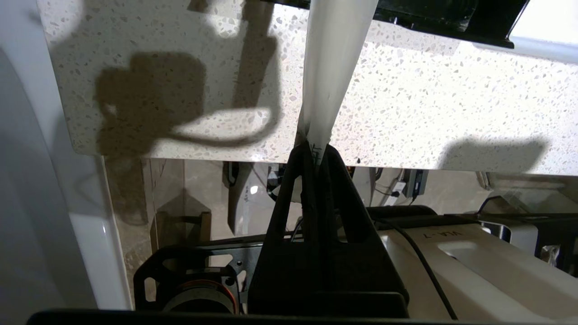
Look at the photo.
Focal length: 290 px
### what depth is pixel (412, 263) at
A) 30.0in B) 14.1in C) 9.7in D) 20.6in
B)

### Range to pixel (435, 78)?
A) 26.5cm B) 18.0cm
A)

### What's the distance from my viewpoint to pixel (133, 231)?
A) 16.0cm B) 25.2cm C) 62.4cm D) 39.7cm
C)

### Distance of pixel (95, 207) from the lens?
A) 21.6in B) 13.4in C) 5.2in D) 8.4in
A)

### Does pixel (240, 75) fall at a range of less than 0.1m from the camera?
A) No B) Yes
A)

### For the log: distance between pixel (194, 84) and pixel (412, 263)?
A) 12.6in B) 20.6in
A)

